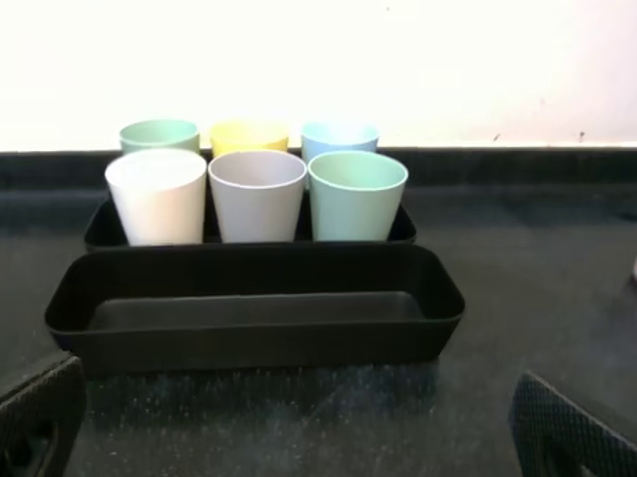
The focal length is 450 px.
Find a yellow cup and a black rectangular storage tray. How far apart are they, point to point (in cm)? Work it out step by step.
Yellow cup: pixel (236, 133), depth: about 47.5 cm
Black rectangular storage tray: pixel (211, 305), depth: about 35.4 cm
Gap across the image: about 16.7 cm
Depth gap = 47.5 - 35.4 = 12.1 cm
Straight-line distance = sqrt(gap across the image^2 + depth gap^2) = sqrt(16.7^2 + 12.1^2) = 20.6 cm
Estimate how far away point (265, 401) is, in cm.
28.3
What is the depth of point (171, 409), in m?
0.275
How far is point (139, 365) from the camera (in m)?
0.289
